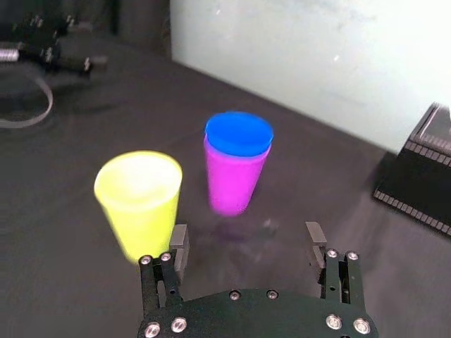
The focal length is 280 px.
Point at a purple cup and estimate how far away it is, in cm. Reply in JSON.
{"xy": [232, 175], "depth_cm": 25.6}
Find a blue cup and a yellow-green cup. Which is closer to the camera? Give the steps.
Blue cup: pixel (242, 134), depth: about 27.1 cm
Yellow-green cup: pixel (137, 186), depth: about 24.1 cm
Compare the depths: 24.1 < 27.1
Closer: yellow-green cup
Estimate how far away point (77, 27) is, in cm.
39.9
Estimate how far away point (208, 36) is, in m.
0.909
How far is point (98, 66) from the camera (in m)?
0.372
